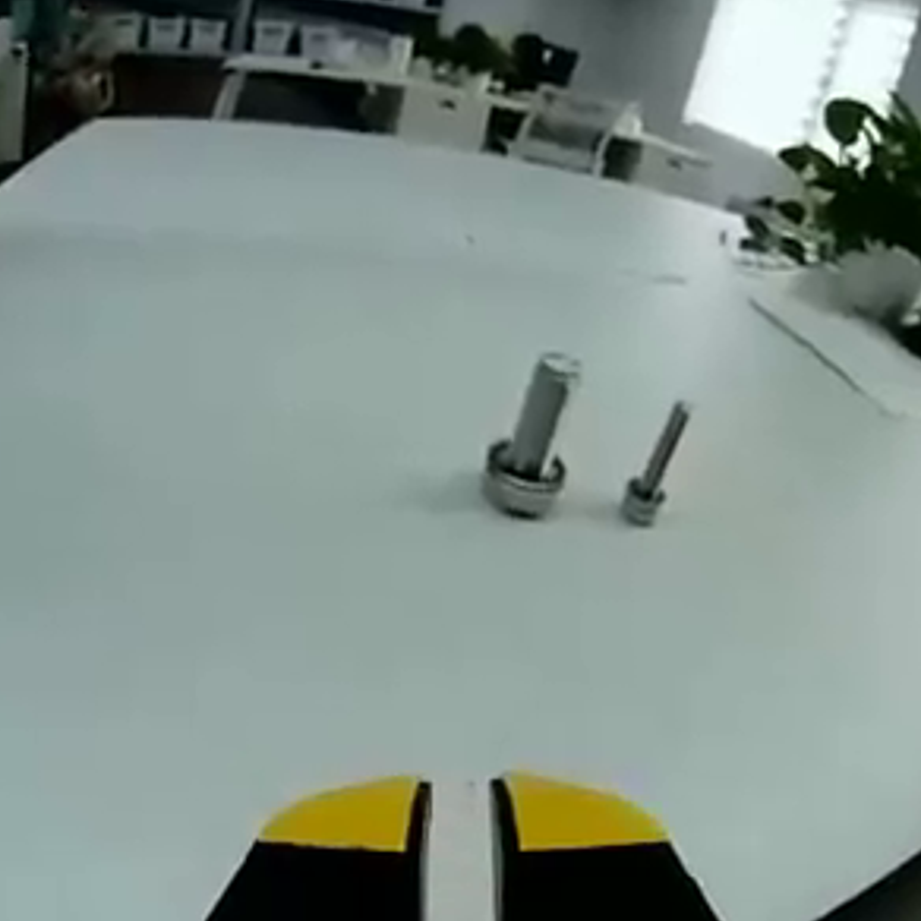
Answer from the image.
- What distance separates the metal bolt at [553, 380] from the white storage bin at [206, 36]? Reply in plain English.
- approx 5929 mm
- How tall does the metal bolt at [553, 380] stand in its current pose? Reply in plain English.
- Its top is 67 mm up.
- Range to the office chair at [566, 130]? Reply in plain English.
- Looks like 3014 mm.
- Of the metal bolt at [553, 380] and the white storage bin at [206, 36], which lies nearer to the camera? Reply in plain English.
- The metal bolt is closer.
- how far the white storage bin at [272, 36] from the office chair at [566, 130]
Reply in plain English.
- It's about 3221 mm.
